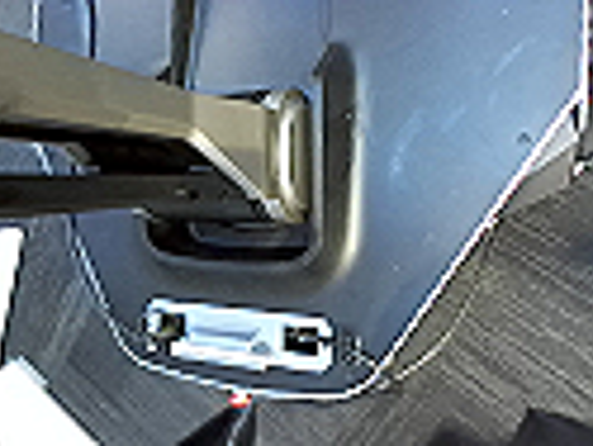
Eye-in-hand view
Which lies at a shorter distance from the camera: the point at (438, 405) or the point at (68, 400)? point at (438, 405)
How far off is the point at (438, 405) from the point at (7, 396) (cm)? Just the number. 101.4
closest to cam between the point at (7, 396) and the point at (566, 244)? point at (566, 244)
Nearer to camera: the point at (26, 244), or the point at (386, 415)? point at (386, 415)
Could you estimate how far the point at (11, 268) is from the camera (cm)? Just the number. 104.0
Now find how far the point at (26, 244) is from the point at (386, 415). In cm, please. Just the number. 90.4
I need the actual distance from the point at (68, 400) to the point at (566, 244), not the on-screen one. In cm, please. Just the number. 112.8
